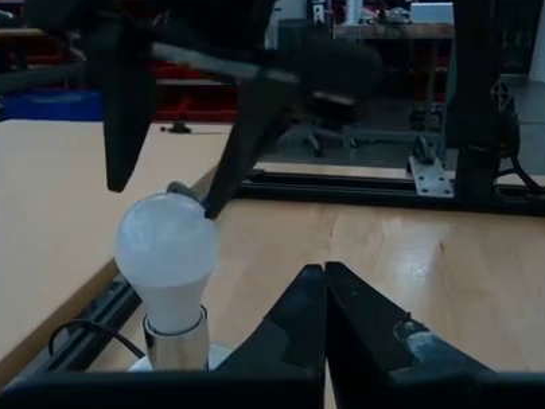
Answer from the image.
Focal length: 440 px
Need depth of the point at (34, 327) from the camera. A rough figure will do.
387 mm.
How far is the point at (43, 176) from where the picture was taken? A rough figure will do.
777 mm.
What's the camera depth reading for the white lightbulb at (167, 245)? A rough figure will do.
256 mm.
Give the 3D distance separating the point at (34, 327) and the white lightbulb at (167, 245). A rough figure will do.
215 mm.
